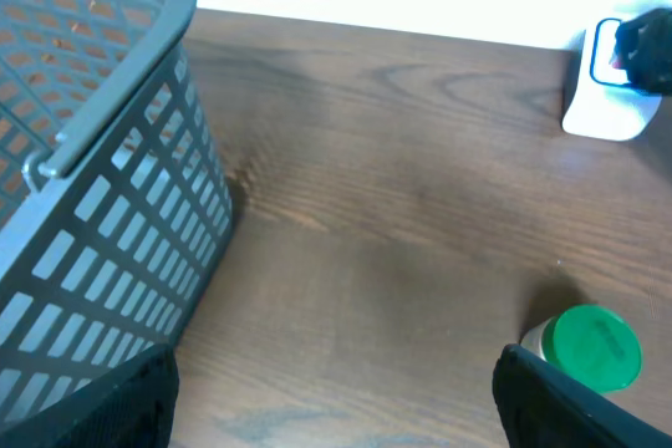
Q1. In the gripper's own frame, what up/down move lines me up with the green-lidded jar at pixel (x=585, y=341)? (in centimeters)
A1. Go 15.1 centimeters down.

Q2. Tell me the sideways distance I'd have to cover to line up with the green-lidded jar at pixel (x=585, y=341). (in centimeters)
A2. 20.1 centimeters right, roughly.

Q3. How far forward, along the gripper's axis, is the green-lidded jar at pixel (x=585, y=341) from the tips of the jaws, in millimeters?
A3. About 175 millimeters, forward only.

